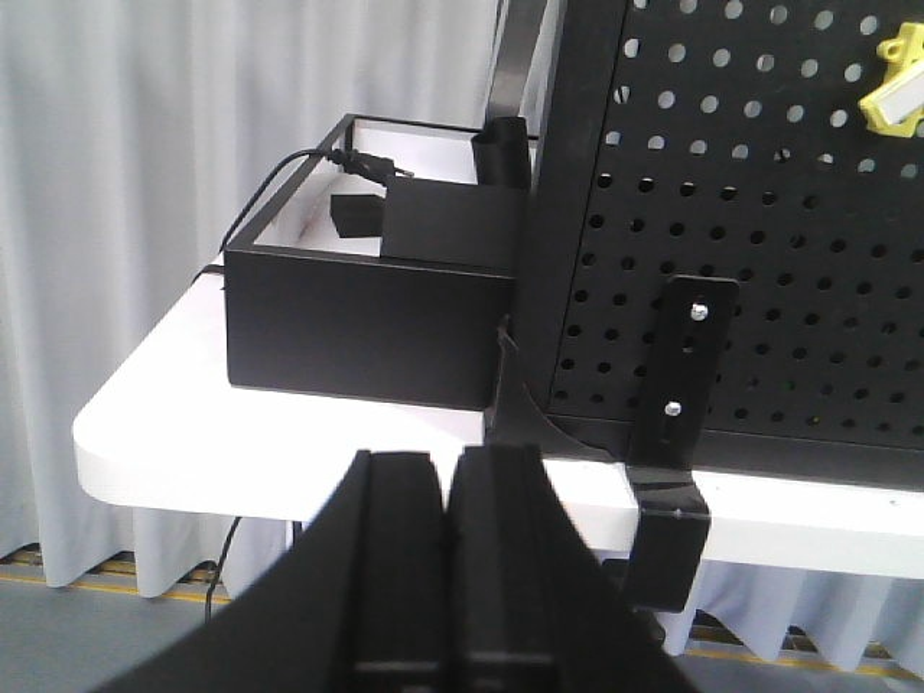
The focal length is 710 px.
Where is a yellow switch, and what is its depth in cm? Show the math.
Position in the image: (892, 109)
Opposite edges: (891, 39), (891, 134)
Apparent size = 134 - 39 = 95 px
True size ≈ 3.2 cm
Distance = focal length · true size / apparent size = 710 · 3.2 / 95 = 23.9 cm
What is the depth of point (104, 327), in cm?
109.8
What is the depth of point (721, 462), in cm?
32.0
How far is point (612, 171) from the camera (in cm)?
26.7
